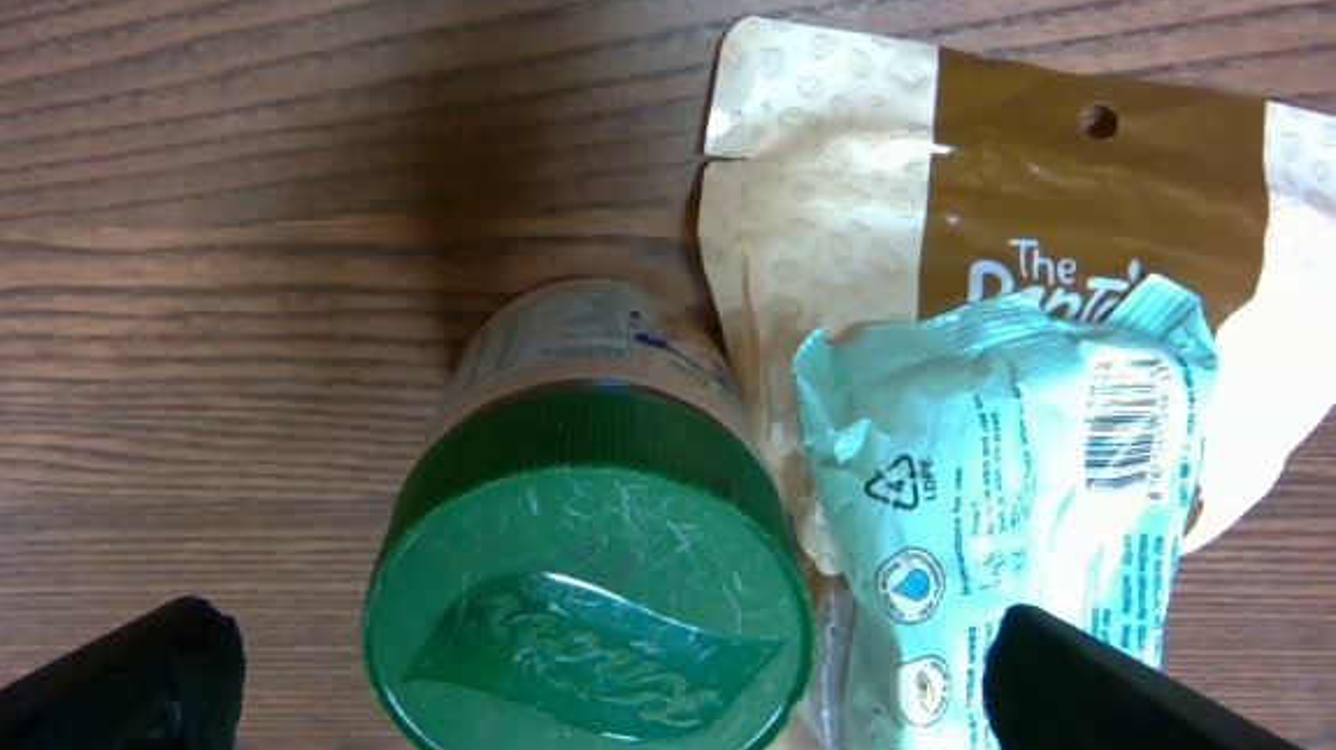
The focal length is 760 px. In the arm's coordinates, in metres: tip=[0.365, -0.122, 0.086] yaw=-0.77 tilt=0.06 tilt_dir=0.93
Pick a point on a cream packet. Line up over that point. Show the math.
Cream packet: at (951, 177)
Where the gripper would land: (588, 600)
Offset right in the picture ≈ 0.067 m
Offset up in the picture ≈ 0.048 m
Picture right, in the arm's axes = (cos(yaw), sin(yaw)) = (cos(-0.77), sin(-0.77)) = (0.718, -0.696)
Picture up, in the arm's axes = (-sin(yaw), cos(yaw)) = (0.696, 0.718)
Move = offset right × picture right + offset up × picture up = 0.067 × (0.718, -0.696) + 0.048 × (0.696, 0.718) = (0.082, -0.012) m
Target = tip + move = (0.365, -0.122) + (0.082, -0.012) = (0.447, -0.134) m
Distance to move = √(0.082² + (-0.012)²) = 0.083 m
Lined up already (within 0.02 m)? 0.083 ≥ 0.02, so no
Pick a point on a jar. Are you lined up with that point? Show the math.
Jar: at (584, 628)
Where the gripper would land: (588, 600)
Offset right in the picture ≈ -0.001 m
Offset up in the picture ≈ -0.005 m
Picture right, in the arm's axes = (cos(yaw), sin(yaw)) = (cos(-0.77), sin(-0.77)) = (0.718, -0.696)
Picture up, in the arm's axes = (-sin(yaw), cos(yaw)) = (0.696, 0.718)
Move = offset right × picture right + offset up × picture up = -0.001 × (0.718, -0.696) + (-0.005) × (0.696, 0.718) = (-0.004, -0.003) m
Target = tip + move = (0.365, -0.122) + (-0.004, -0.003) = (0.361, -0.125) m
Distance to move = √((-0.004)² + (-0.003)²) = 0.005 m
Lined up (within 0.02 m)? 0.005 < 0.02, so yes
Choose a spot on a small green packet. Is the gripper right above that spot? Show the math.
Small green packet: at (1002, 421)
Where the gripper would land: (588, 600)
Offset right in the picture ≈ 0.068 m
Offset up in the picture ≈ 0.013 m
Picture right, in the arm's axes = (cos(yaw), sin(yaw)) = (cos(-0.77), sin(-0.77)) = (0.718, -0.696)
Picture up, in the arm's axes = (-sin(yaw), cos(yaw)) = (0.696, 0.718)
Move = offset right × picture right + offset up × picture up = 0.068 × (0.718, -0.696) + 0.013 × (0.696, 0.718) = (0.058, -0.038) m
Target = tip + move = (0.365, -0.122) + (0.058, -0.038) = (0.423, -0.160) m
Distance to move = √(0.058² + (-0.038)²) = 0.069 m
Lined up (within 0.02 m)? 0.069 ≥ 0.02, so no
